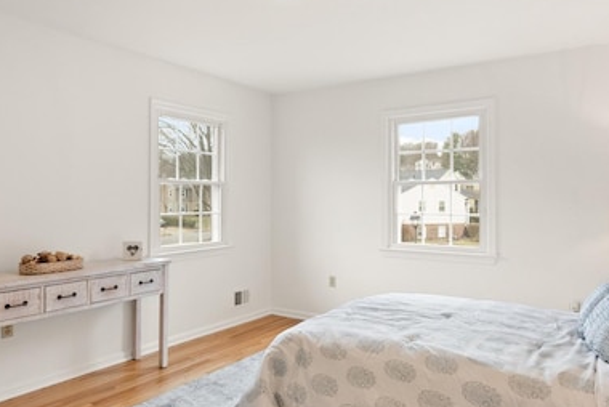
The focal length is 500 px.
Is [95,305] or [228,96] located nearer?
[95,305]

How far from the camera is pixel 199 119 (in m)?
4.58

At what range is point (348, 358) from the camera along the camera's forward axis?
218 centimetres

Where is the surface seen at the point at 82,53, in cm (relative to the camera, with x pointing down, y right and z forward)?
(-111, -164, 359)

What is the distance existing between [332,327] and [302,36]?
7.14 feet

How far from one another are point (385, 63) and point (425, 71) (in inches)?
19.4

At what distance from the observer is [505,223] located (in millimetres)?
4271

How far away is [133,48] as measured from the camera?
3.86 m

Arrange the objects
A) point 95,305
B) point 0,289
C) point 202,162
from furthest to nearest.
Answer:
1. point 202,162
2. point 95,305
3. point 0,289

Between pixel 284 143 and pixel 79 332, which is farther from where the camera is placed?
pixel 284 143

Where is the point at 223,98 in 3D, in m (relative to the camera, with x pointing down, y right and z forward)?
(-1.04, -0.80, 4.84)

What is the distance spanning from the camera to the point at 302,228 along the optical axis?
535cm

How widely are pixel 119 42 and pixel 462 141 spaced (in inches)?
119

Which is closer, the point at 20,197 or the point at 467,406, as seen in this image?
the point at 467,406

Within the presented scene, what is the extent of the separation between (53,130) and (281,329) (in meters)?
2.74

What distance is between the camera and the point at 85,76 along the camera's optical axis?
142 inches

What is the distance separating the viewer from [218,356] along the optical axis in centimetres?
399

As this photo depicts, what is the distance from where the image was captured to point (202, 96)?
4587 millimetres

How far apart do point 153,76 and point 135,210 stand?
1142 mm

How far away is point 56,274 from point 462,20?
308cm

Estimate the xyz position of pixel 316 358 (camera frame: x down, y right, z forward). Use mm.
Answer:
(688, 50, 2243)

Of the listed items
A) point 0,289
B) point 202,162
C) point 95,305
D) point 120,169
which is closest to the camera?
point 0,289

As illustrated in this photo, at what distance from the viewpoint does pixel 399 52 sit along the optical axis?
13.1ft
